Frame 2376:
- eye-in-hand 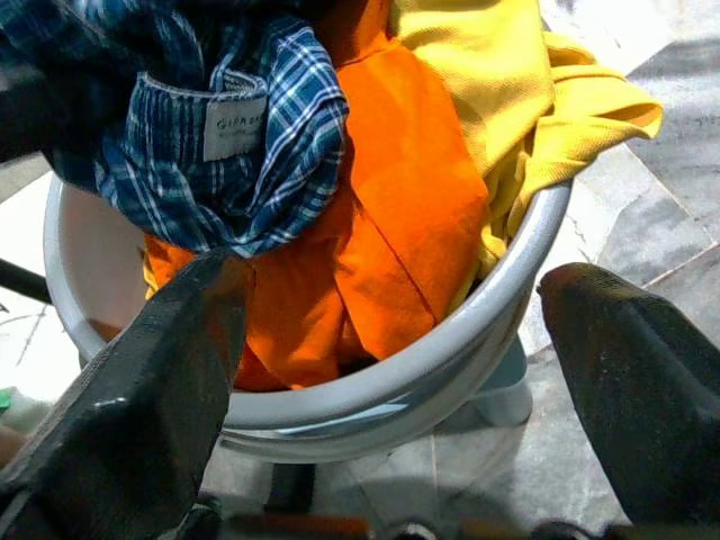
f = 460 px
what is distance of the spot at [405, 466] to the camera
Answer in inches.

~28.8 in

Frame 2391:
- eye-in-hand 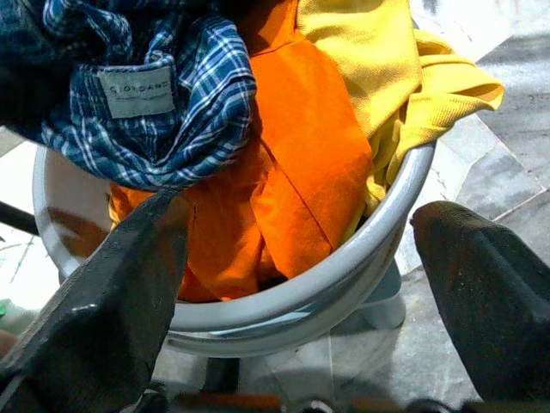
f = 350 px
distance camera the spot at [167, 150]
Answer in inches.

~8.2 in

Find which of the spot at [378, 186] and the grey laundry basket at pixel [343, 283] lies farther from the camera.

the spot at [378, 186]

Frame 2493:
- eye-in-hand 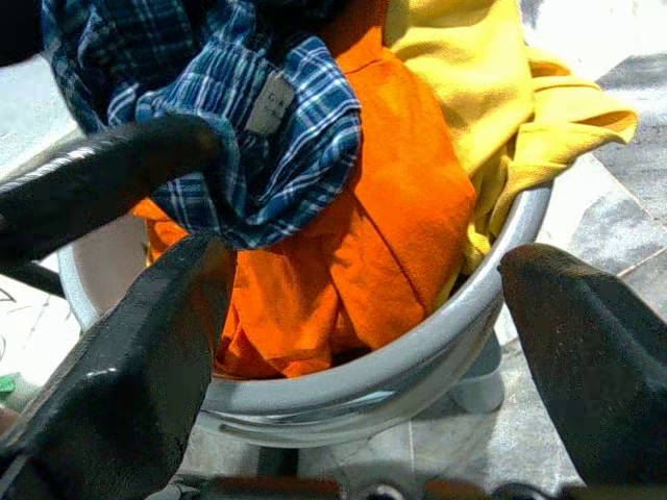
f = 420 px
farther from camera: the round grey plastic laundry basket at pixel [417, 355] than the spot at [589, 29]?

no

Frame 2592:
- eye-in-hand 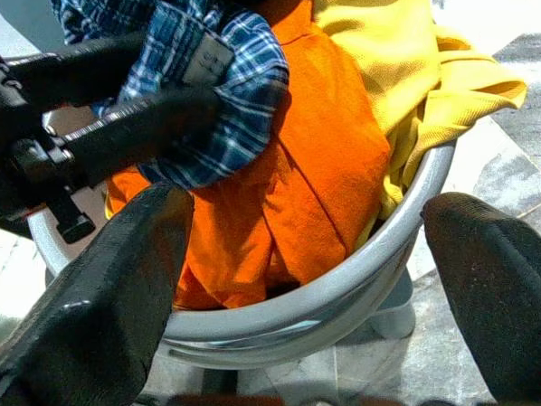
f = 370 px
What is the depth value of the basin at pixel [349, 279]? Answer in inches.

~7.8 in

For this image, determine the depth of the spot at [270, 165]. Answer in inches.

~8.7 in

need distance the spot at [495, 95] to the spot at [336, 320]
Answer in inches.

~7.4 in

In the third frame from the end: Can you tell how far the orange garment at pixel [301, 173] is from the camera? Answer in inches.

~8.4 in

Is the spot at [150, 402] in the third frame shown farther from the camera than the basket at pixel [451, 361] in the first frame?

no

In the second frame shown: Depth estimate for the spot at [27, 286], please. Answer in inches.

~38.4 in

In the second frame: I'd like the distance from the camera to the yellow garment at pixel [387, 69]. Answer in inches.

~8.9 in

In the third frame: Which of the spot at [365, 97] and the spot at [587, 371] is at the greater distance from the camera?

the spot at [365, 97]

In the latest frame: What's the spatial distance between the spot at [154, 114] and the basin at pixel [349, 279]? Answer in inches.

~5.1 in

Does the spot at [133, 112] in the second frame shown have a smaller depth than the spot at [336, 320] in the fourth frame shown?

yes

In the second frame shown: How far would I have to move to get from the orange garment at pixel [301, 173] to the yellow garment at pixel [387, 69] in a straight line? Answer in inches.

~3.6 in

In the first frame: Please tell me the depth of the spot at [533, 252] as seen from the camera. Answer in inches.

~8.3 in

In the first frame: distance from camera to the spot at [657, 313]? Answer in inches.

~2.8 in

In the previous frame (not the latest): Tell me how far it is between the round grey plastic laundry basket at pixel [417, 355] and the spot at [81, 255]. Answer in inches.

~9.4 in

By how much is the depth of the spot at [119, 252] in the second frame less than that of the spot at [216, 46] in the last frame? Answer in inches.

4.8 in

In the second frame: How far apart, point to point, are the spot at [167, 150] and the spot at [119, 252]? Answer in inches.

~5.9 in

